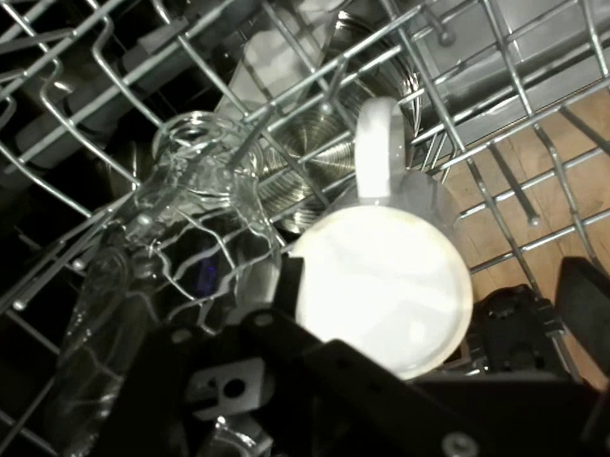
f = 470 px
Relative to the camera, the spot at pixel column 563, row 167 sits at a depth of 24.6 cm.
Relative to the camera, the black rack clip seen at column 513, row 331 sits at a depth of 28.0 cm.
Relative to the camera, the spot at pixel column 312, row 364 sits at a depth of 9.2 cm.
Relative to the camera, the spot at pixel column 440, row 105 sits at a depth of 24.9 cm.
Relative to the camera, the spot at pixel column 265, row 54 sits at a depth of 27.5 cm.
Relative to the camera, the spot at pixel column 279, row 282 sits at a depth of 13.8 cm.
The depth of the spot at pixel column 600, row 302 is 12.7 cm.
The camera depth at the spot at pixel column 162, row 117 is 27.9 cm.
